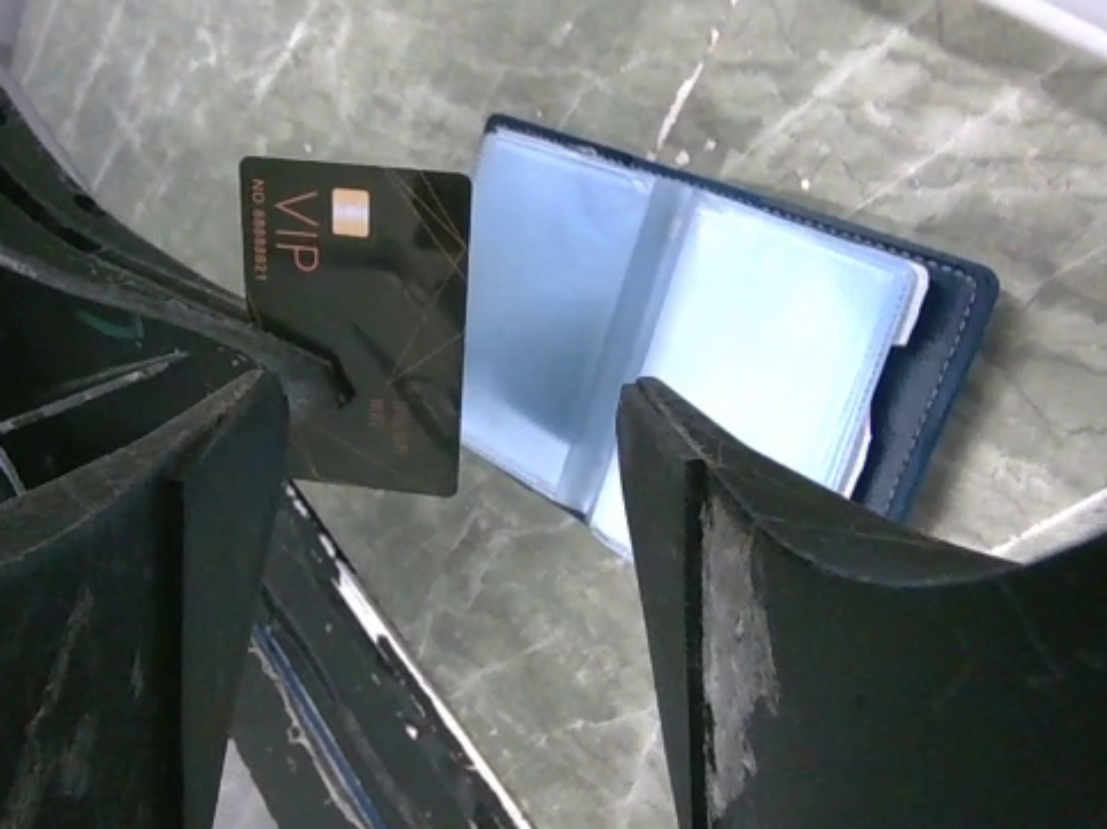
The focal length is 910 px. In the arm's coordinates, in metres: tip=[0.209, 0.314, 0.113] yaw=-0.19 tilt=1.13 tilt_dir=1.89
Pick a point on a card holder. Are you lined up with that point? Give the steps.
Card holder: pixel (618, 267)
Where the gripper would land if lowered vertically: (748, 365)
Offset right in the picture ≈ -0.038 m
Offset up in the picture ≈ 0.024 m
Picture right, in the arm's axes = (cos(yaw), sin(yaw)) = (cos(-0.19), sin(-0.19)) = (0.982, -0.189)
Picture up, in the arm's axes = (-sin(yaw), cos(yaw)) = (0.189, 0.982)
Move = offset right * picture right + offset up * picture up = -0.038 * (0.982, -0.189) + 0.024 * (0.189, 0.982) = (-0.033, 0.031) m
New position = tip + move = (0.209, 0.314) + (-0.033, 0.031) = (0.176, 0.345) m
Length of the move = sqrt((-0.033)^2 + 0.031^2) = 0.045 m
Lined up (within 0.02 m)? 0.045 >= 0.02, so no
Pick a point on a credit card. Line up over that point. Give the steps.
Credit card: pixel (354, 249)
Where the gripper would land if lowered vertically: (748, 365)
Offset right in the picture ≈ -0.060 m
Offset up in the picture ≈ 0.026 m
Picture right, in the arm's axes = (cos(yaw), sin(yaw)) = (cos(-0.19), sin(-0.19)) = (0.982, -0.189)
Picture up, in the arm's axes = (-sin(yaw), cos(yaw)) = (0.189, 0.982)
Move = offset right * picture right + offset up * picture up = -0.060 * (0.982, -0.189) + 0.026 * (0.189, 0.982) = (-0.054, 0.037) m
New position = tip + move = (0.209, 0.314) + (-0.054, 0.037) = (0.155, 0.351) m
Length of the move = sqrt((-0.054)^2 + 0.037^2) = 0.065 m
Lined up before moving (within 0.02 m)? 0.065 >= 0.02, so no
